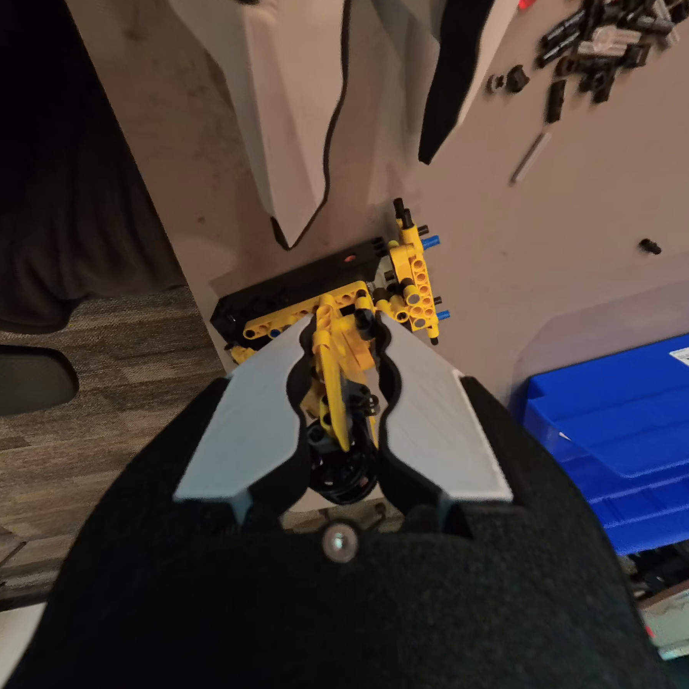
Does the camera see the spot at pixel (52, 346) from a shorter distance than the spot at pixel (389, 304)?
No
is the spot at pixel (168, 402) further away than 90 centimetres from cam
Yes
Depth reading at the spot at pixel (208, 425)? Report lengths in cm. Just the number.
7.9
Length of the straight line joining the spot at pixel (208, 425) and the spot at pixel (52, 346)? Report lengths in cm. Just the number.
129.3
